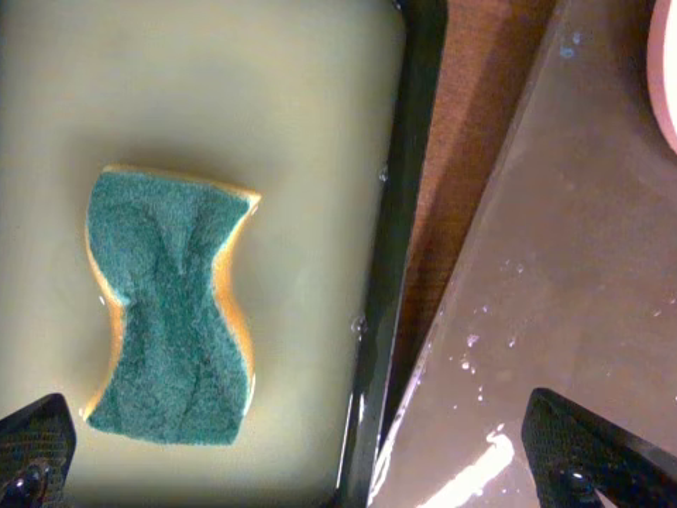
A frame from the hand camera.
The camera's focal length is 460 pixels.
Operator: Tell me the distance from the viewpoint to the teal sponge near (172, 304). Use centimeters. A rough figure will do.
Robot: 19 cm
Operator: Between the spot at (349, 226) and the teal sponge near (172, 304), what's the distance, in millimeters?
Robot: 93 mm
